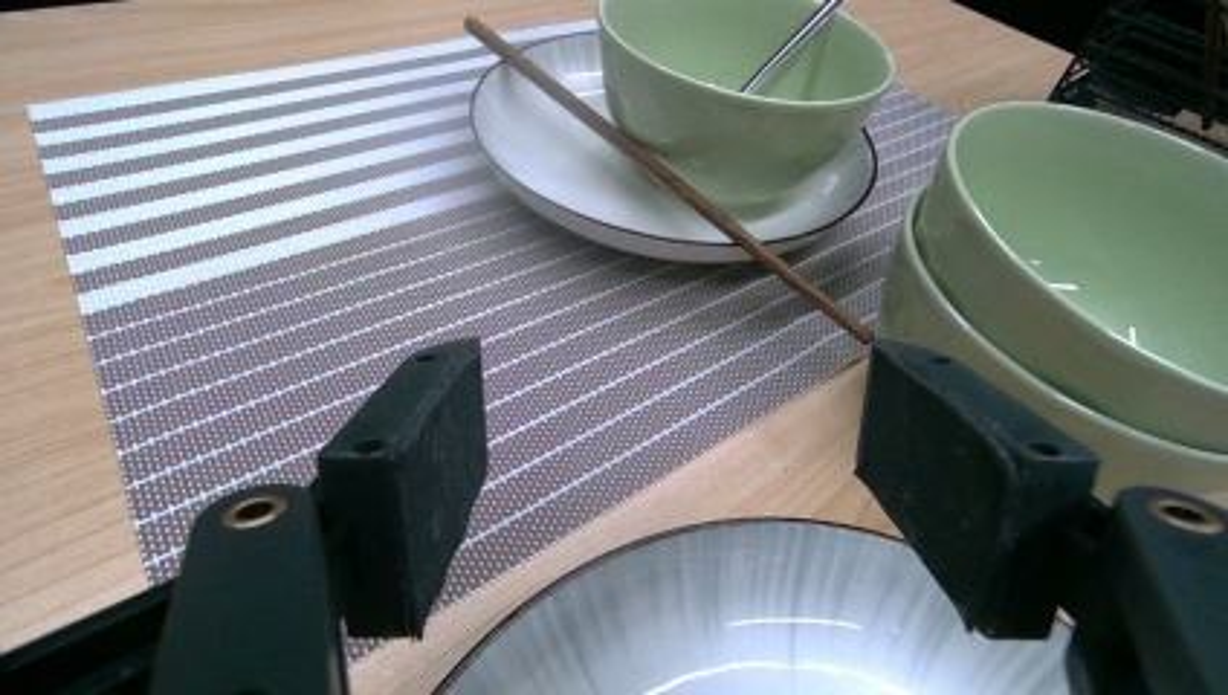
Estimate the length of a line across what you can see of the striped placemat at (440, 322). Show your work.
Real size ≈ 23.9 cm
Edges: (98, 374), (760, 274)
Size in the image = sqrt((760 - 98)^2 + (374 - 274)^2) = 670 px
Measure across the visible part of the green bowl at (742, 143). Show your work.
Real size ≈ 10.0 cm
Edges: (609, 104), (873, 104)
Size in the image = 873 - 609 = 264 px
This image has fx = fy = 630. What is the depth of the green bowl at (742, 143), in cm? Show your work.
Depth = focal length * real size / size in the image = 630 * 10.0 / 264 = 23.9 cm
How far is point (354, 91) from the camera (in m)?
0.326
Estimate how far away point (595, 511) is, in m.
0.186
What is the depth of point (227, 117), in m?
0.297
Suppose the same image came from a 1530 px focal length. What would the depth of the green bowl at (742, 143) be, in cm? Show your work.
Depth = focal length * real size / size in the image = 1530 * 10.0 / 264 = 58.0 cm
